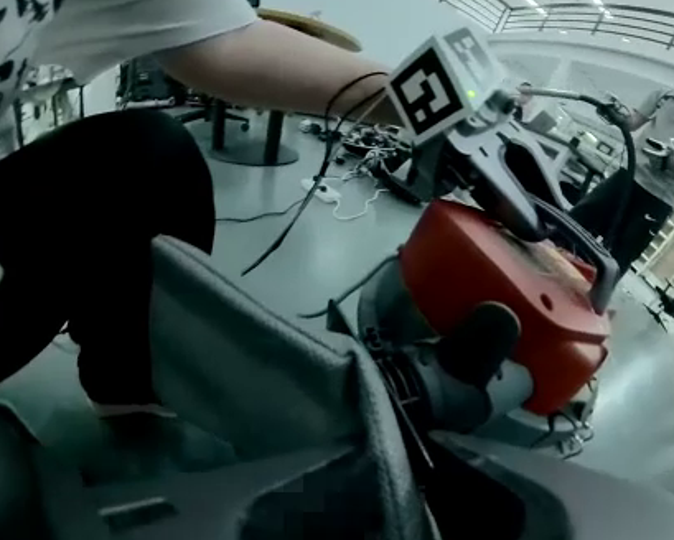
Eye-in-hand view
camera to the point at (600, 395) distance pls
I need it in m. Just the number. 0.505
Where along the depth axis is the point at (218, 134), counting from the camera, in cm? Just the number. 151.8
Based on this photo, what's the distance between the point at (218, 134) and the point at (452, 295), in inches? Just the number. 72.0
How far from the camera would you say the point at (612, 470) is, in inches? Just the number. 11.2
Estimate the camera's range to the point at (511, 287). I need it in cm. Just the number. 12.0
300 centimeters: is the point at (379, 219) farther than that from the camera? no
